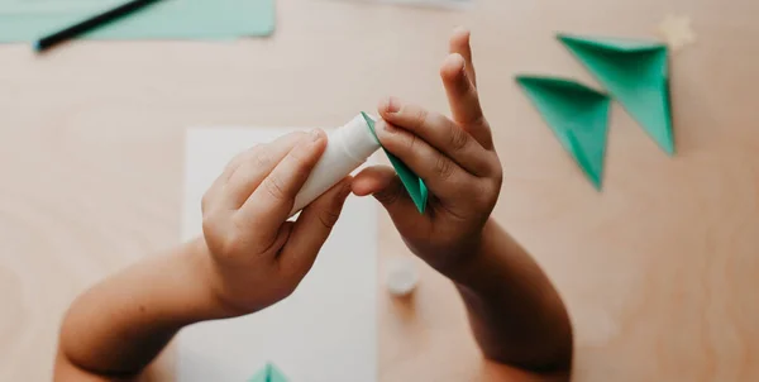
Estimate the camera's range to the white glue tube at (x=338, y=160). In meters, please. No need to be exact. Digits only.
0.55
